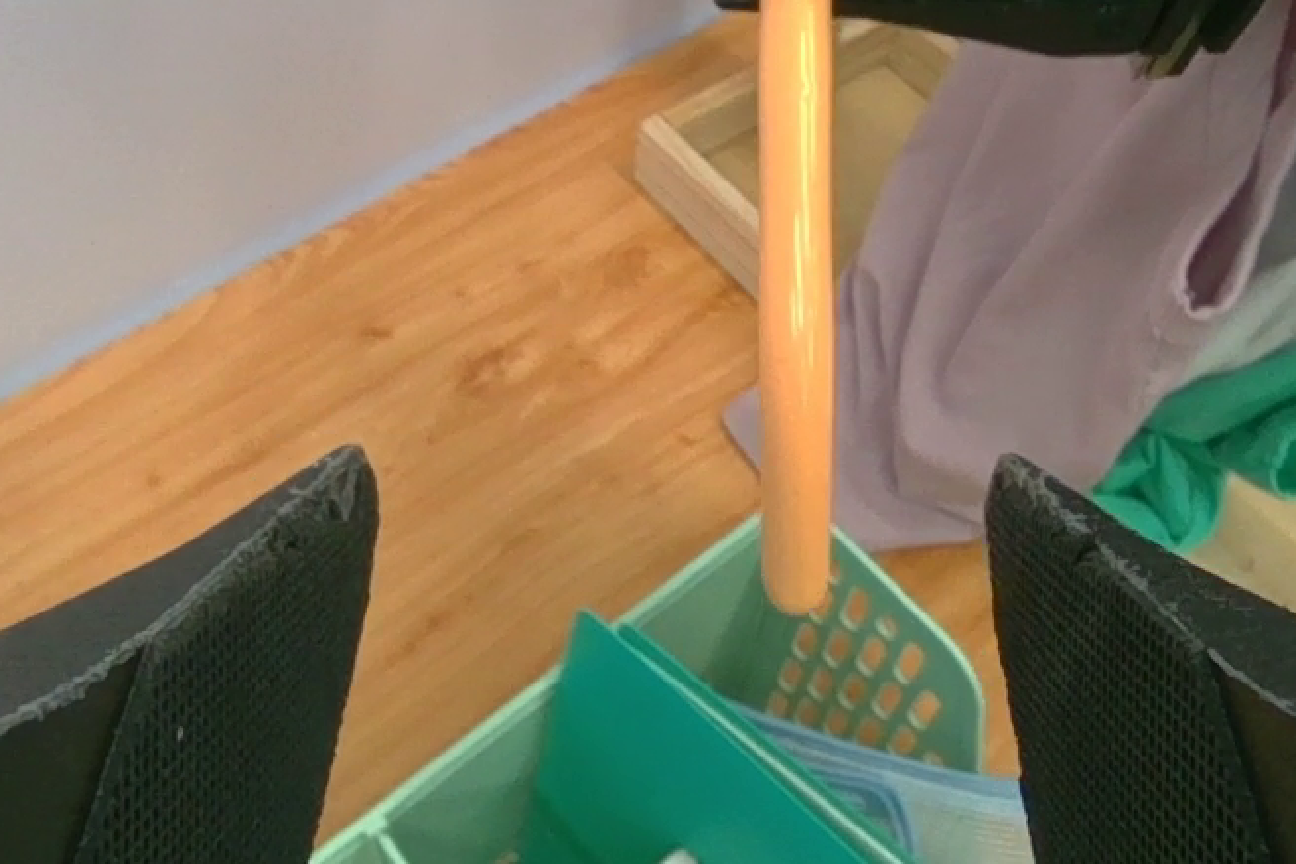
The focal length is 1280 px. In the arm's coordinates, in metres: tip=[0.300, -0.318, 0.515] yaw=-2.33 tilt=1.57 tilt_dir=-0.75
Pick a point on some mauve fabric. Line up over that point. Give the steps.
Mauve fabric: at (1048, 271)
Where the gripper would land: below the picture
Offset right in the picture ≈ 0.181 m
Offset up in the picture ≈ 0.302 m
Picture right, in the arm's axes = (cos(yaw), sin(yaw)) = (cos(-2.33), sin(-2.33)) = (-0.688, -0.725)
Picture up, in the arm's axes = (-sin(yaw), cos(yaw)) = (0.725, -0.688)
Move = offset right × picture right + offset up × picture up = 0.181 × (-0.688, -0.725) + 0.302 × (0.725, -0.688) = (0.094, -0.339) m
Target = tip + move = (0.300, -0.318) + (0.094, -0.339) = (0.394, -0.657) m
Distance to move = √(0.094² + (-0.339)²) = 0.352 m
Lined up to begin with (within 0.02 m)? 0.352 ≥ 0.02, so no
